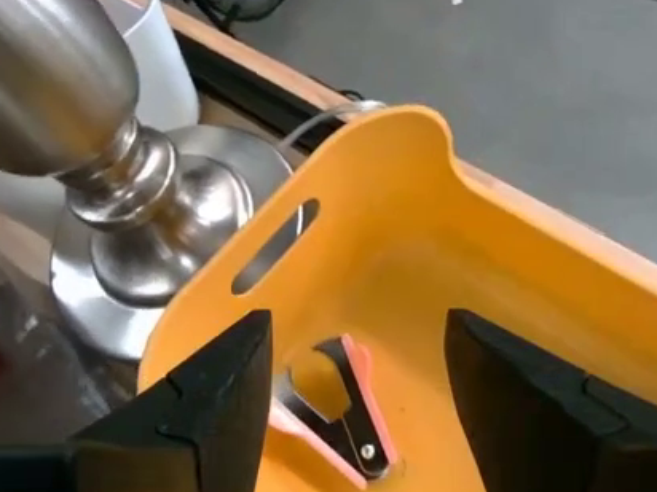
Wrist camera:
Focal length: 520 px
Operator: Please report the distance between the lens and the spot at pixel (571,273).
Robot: It's roughly 194 mm from the lens.
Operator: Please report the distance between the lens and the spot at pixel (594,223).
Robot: It's roughly 1127 mm from the lens.
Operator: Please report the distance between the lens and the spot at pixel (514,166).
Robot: It's roughly 1229 mm from the lens.
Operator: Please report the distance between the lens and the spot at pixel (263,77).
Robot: It's roughly 298 mm from the lens.
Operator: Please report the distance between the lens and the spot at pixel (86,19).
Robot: It's roughly 143 mm from the lens.
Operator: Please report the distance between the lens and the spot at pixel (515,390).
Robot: It's roughly 77 mm from the lens.
